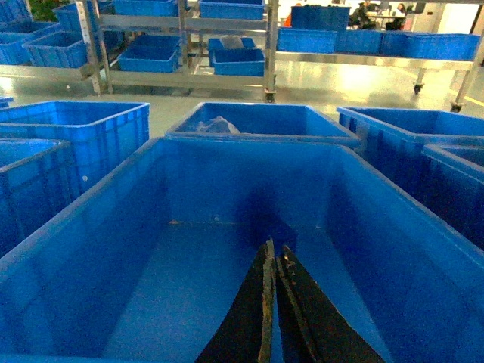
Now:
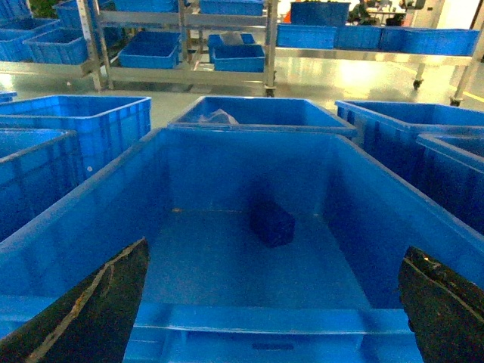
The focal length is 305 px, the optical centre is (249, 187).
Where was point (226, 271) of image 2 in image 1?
[225, 289]
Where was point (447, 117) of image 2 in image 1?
[451, 125]
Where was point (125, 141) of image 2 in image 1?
[122, 150]
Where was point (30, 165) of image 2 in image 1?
[19, 180]
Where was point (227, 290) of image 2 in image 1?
[226, 311]
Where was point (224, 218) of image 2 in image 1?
[223, 231]
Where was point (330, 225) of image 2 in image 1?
[333, 239]
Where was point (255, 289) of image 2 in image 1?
hidden
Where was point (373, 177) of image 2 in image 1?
[379, 193]
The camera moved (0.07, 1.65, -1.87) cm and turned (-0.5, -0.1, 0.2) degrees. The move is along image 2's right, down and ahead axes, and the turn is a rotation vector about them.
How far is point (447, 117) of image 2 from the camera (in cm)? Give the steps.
Same point in image 1: (451, 125)
Lens distortion: small
Corrected for the turn = (451, 125) rotated by (0.5, 0.1, -0.2) degrees = (452, 121)
Shift in x = 452 - 447 = 5 px, too small to triangulate
Estimated depth ≈ 93.3 cm
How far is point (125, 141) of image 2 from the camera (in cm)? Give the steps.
Same point in image 1: (122, 150)
Lens distortion: small
Corrected for the turn = (122, 150) rotated by (0.5, 0.1, -0.2) degrees = (122, 148)
Shift in y = 148 - 141 = 7 px, too small to triangulate
Estimated depth ≈ 77.7 cm
